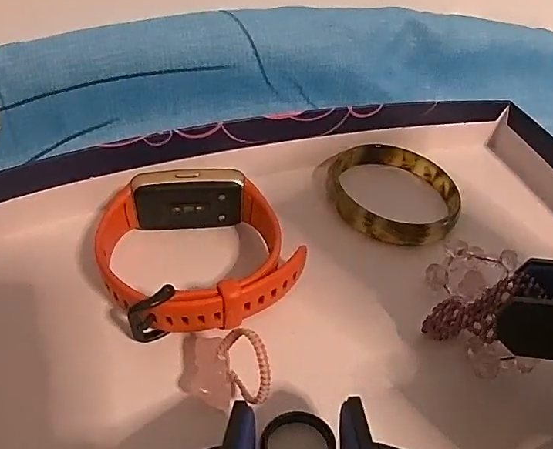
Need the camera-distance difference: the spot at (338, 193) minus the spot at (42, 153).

around -46 mm

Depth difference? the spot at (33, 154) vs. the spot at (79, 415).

around 116 mm

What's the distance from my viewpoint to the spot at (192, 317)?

around 144 mm

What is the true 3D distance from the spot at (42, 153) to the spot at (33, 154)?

around 5 mm

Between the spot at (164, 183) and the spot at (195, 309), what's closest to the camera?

the spot at (195, 309)

